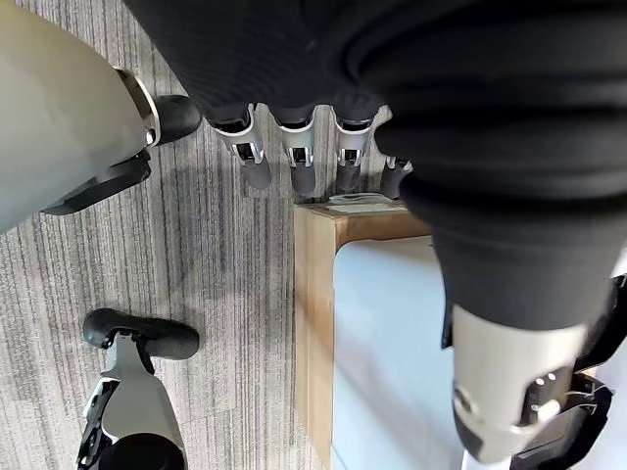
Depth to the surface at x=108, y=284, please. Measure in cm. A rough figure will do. 54 cm
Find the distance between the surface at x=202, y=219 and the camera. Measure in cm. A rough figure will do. 56 cm
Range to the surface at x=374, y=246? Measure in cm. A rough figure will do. 37 cm
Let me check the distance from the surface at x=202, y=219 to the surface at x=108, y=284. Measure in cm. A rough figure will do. 19 cm
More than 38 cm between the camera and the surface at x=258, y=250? Yes
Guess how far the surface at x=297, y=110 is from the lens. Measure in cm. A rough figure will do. 13 cm
